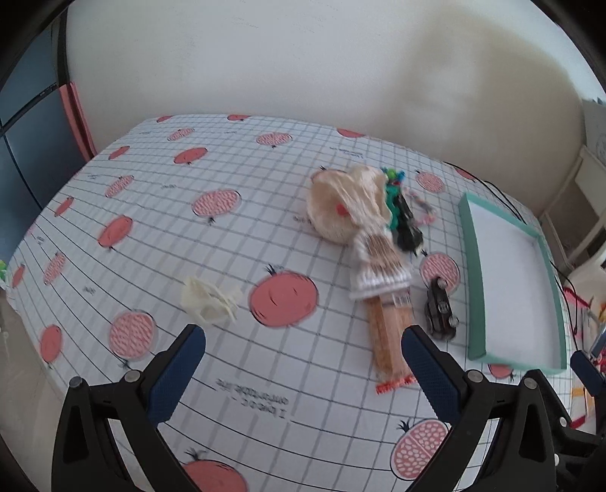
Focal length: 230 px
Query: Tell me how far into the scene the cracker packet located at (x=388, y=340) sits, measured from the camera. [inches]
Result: About 7.3 inches from the camera.
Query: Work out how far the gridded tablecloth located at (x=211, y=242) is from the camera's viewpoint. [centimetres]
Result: Depth: 25.6 centimetres.
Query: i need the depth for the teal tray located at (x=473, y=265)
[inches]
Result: Looks like 9.9 inches.
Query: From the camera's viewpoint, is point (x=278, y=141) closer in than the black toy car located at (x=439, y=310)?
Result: no
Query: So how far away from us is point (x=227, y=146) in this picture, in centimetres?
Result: Depth: 38.9 centimetres.
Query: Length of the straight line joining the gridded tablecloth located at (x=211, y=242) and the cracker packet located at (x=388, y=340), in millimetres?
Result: Best guess: 214 millimetres.
